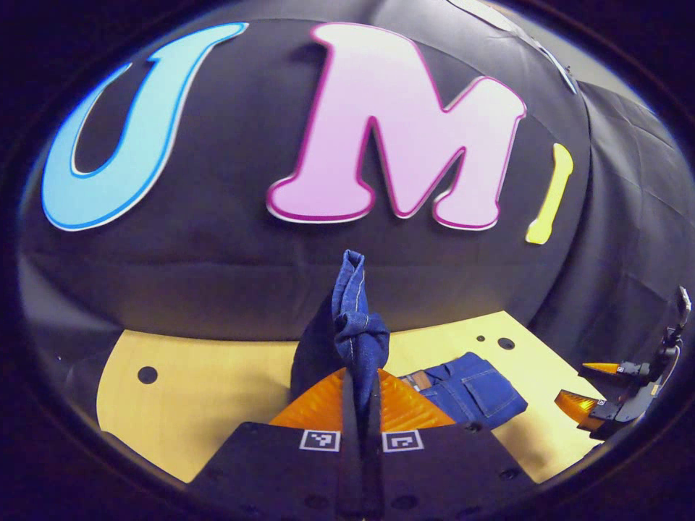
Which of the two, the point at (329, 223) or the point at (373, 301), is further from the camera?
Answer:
The point at (373, 301)
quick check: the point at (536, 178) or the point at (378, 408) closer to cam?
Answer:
The point at (378, 408)
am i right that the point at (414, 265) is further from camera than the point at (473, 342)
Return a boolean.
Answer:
False
